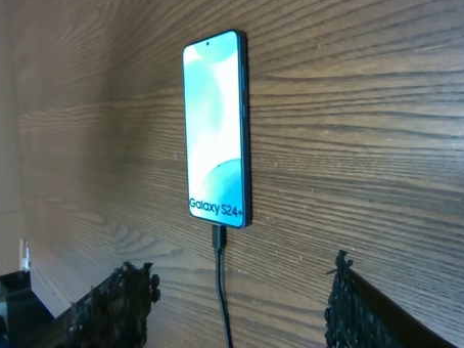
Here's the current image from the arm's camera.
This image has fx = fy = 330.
Query: How far into the scene is the phone, counting from the camera, in centimeters? Return JSON.
Result: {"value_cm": 27.4}
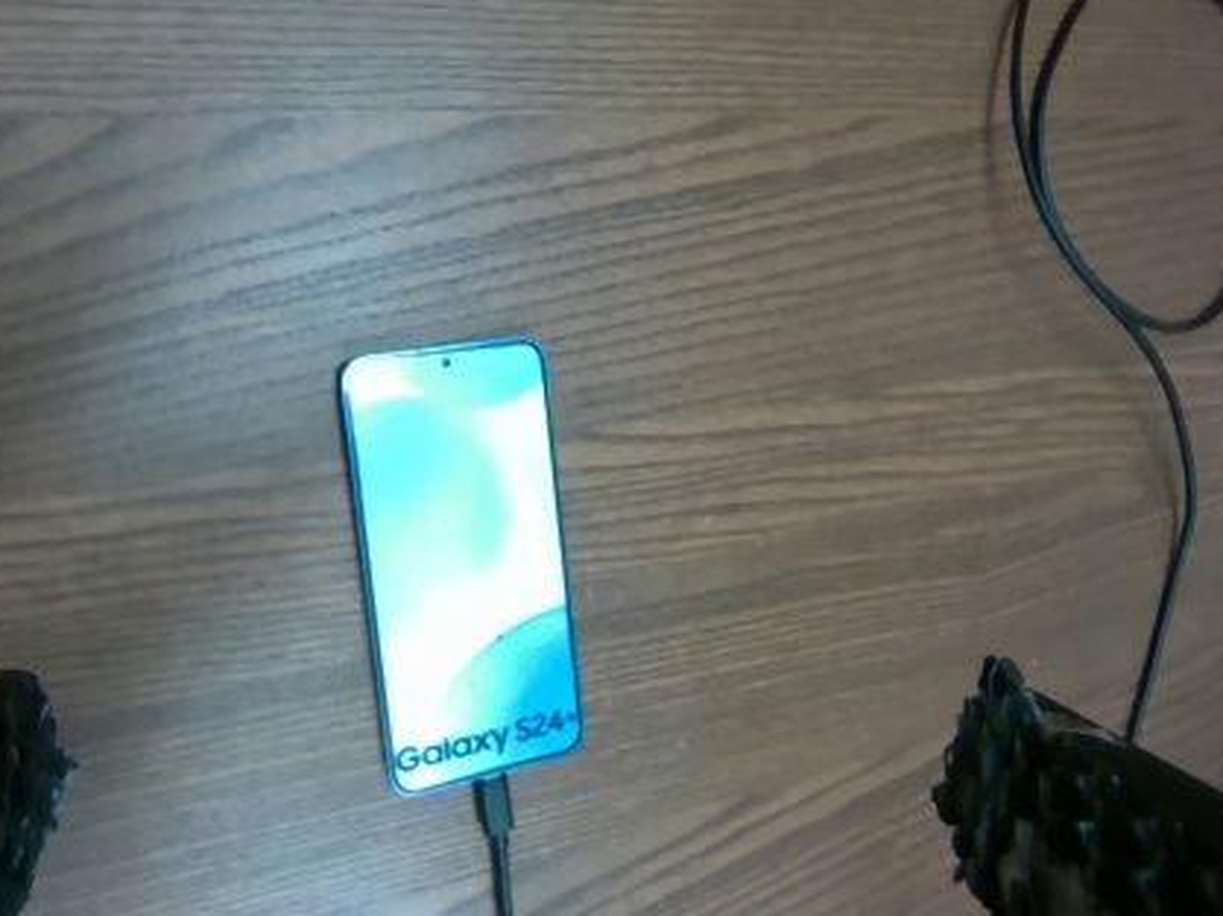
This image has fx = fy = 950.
Query: How far into the scene is the phone, counting from the camera, in centimeters? Return JSON.
Result: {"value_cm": 33.8}
